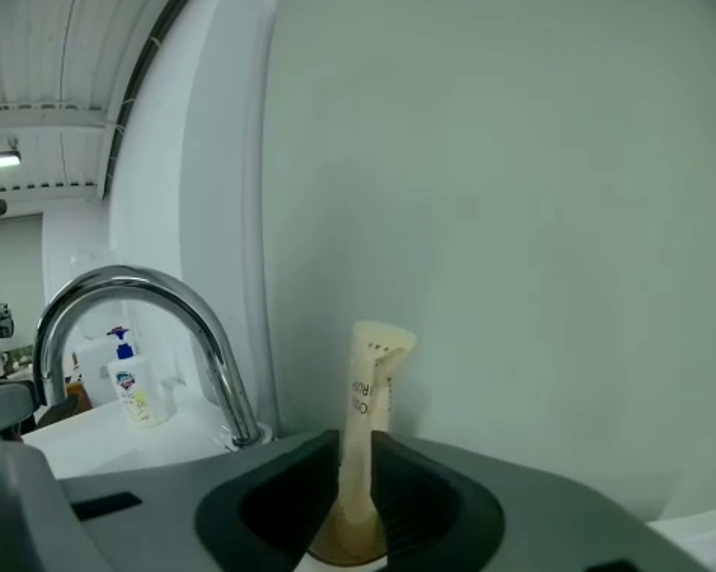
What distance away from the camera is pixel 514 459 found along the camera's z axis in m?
0.219

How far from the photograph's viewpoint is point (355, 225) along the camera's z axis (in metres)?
0.335

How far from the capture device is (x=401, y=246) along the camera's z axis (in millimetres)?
301

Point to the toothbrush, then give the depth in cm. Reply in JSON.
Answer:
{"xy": [367, 399], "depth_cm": 12.6}

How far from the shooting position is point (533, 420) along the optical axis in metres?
0.212

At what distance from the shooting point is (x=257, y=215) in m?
0.453

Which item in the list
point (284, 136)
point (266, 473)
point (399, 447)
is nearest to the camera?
point (266, 473)

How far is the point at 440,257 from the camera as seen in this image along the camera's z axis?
275 mm

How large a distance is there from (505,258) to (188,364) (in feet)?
1.775

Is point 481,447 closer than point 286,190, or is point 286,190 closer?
point 481,447

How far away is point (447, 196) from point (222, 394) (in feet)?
1.020

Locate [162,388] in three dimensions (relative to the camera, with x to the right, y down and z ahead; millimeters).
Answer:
(-404, 197, 351)

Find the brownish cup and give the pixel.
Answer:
(348, 538)

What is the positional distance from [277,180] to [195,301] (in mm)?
358

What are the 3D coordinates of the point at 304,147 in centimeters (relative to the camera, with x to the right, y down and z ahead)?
(-9.4, -25.1, 38.2)

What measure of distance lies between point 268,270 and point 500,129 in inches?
17.26

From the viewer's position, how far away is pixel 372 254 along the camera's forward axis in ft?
1.062

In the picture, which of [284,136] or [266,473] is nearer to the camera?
[266,473]

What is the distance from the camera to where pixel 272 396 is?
1.502ft
